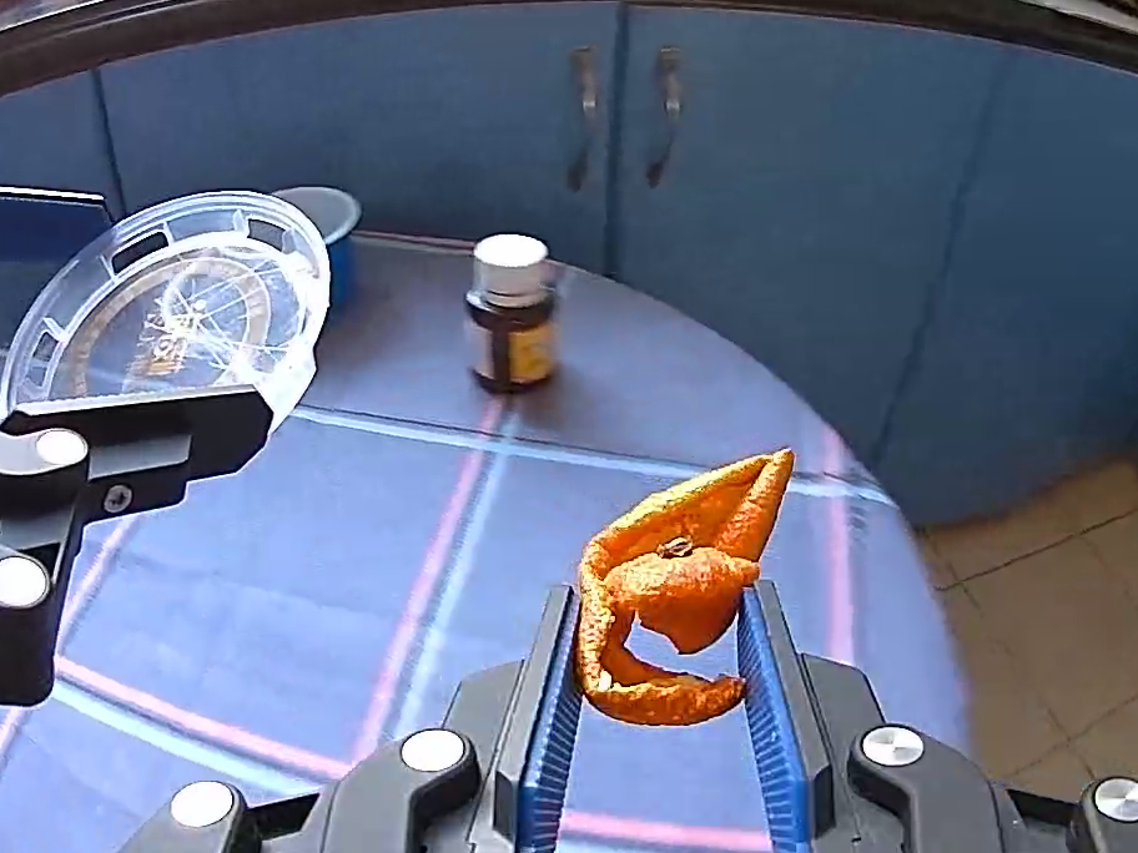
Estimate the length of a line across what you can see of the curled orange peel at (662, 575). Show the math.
True size ≈ 2.7 cm
Edges: (582, 558), (742, 593)
Size in the image = √((742 − 582)² + (593 − 558)²) = 164 px
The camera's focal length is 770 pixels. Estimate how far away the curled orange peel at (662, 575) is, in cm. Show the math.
Depth = focal length × true size / size in the image = 770 × 2.7 / 164 = 12.7 cm
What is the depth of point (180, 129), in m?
0.42
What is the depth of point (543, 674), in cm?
9.3
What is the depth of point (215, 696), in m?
0.23
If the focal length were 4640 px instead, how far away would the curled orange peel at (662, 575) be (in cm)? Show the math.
Depth = focal length × true size / size in the image = 4640 × 2.7 / 164 = 76.4 cm
